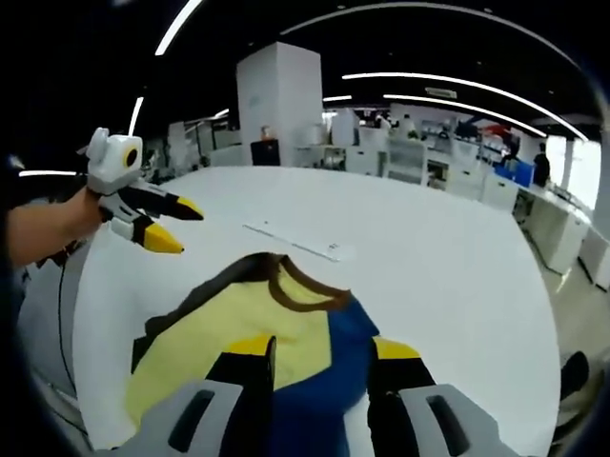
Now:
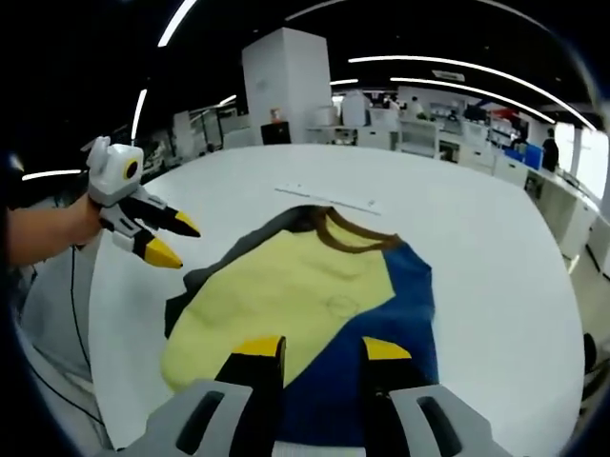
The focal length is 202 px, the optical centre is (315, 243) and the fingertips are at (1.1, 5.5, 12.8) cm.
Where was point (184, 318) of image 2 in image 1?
[141, 368]
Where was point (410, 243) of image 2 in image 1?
[363, 299]
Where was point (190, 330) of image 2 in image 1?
[145, 381]
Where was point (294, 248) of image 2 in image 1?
[241, 304]
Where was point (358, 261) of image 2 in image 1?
[302, 321]
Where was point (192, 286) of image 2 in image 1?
[149, 336]
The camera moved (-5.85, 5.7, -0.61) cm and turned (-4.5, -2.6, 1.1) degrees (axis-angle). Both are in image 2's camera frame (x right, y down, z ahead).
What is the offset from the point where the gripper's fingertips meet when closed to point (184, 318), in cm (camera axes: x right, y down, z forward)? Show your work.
Match in image 1: (141, 368)
Lens distortion: too large to triangulate
Estimated depth ≈ 15.1 cm
Right of the camera ≈ -12.2 cm
Down from the camera ≈ 7.0 cm
From the fingertips = (right, down, depth) − fingertips = (-12.2, 7.0, 15.1) − (1.1, 5.5, 12.8) = (-13.3, 1.5, 2.3) cm
Is that point where the fingertips would close? no
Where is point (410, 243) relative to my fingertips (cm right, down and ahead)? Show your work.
Match in image 1: (363, 299)
Lens distortion: too large to triangulate
Estimated depth ≈ 27.8 cm
Right of the camera ≈ 14.2 cm
Down from the camera ≈ 0.0 cm
From the fingertips = (right, down, depth) − fingertips = (14.2, 0.0, 27.8) − (1.1, 5.5, 12.8) = (13.1, -5.5, 15.0) cm
Is that point where the fingertips would close? no
